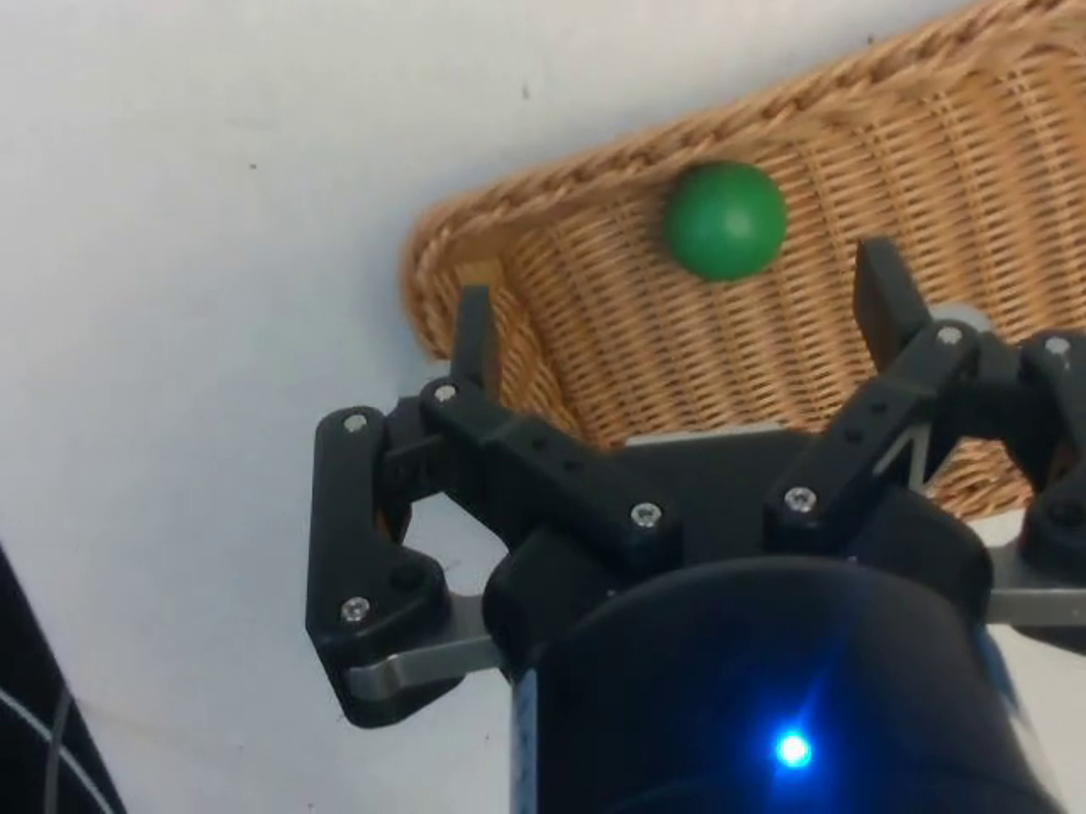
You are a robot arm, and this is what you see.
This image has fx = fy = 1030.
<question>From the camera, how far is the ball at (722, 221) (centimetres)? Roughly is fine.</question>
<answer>Maybe 36 centimetres.</answer>
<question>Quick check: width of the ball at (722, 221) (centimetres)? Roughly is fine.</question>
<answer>Roughly 4 centimetres.</answer>
